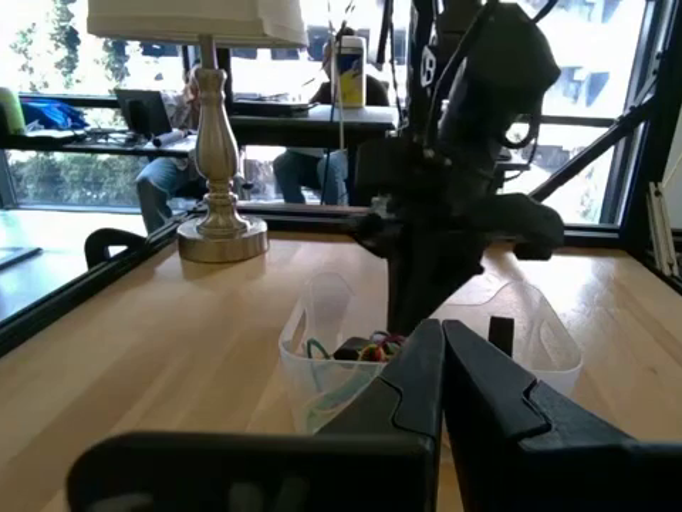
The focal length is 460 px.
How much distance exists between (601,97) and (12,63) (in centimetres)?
326.3

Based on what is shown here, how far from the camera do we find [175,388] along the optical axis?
1.251 ft

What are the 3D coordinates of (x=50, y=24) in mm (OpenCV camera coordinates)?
(-1594, -1275, 2698)

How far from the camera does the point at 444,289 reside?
13.19 inches

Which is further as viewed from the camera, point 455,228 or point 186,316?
point 186,316

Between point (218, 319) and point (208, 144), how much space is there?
237 mm

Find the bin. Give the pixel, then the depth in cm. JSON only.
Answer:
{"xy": [310, 363], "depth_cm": 27.6}

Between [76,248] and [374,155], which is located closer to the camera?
[374,155]

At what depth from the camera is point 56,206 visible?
125.54 inches

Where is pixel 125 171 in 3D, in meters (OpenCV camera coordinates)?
(-1.353, -0.535, 3.049)

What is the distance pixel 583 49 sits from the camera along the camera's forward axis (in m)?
2.243

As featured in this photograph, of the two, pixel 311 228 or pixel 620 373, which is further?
pixel 311 228

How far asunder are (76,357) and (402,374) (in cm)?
43.0

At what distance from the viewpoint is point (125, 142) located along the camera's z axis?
5.458ft

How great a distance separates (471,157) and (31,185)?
352.4cm

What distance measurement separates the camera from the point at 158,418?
34.9 centimetres

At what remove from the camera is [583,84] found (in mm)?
2302

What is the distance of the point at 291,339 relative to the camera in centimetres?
32.1
